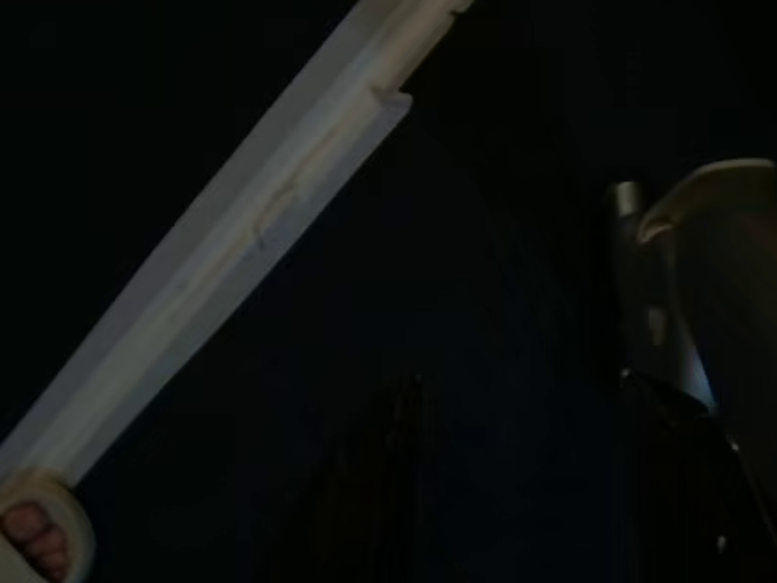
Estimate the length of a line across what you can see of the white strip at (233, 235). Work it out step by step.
Real size ≈ 7.7 cm
Endpoints: (194, 202), (271, 266)
Apparent size = √((271 - 194)² + (266 - 202)²) = 100 px
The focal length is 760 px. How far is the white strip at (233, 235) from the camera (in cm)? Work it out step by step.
Distance from the camera = focal length × real size / apparent size = 760 × 7.7 / 100 = 58.5 cm
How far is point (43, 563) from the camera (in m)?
0.675
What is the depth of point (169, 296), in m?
0.619
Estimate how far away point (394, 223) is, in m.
0.615
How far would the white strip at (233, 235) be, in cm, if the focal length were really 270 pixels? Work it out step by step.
Distance from the camera = focal length × real size / apparent size = 270 × 7.7 / 100 = 20.8 cm
